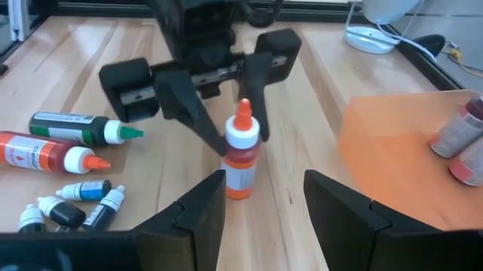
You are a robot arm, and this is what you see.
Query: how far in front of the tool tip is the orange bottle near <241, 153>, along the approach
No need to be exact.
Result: 9cm
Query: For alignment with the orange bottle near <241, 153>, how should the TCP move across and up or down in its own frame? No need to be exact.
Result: 1cm to the left and 3cm down
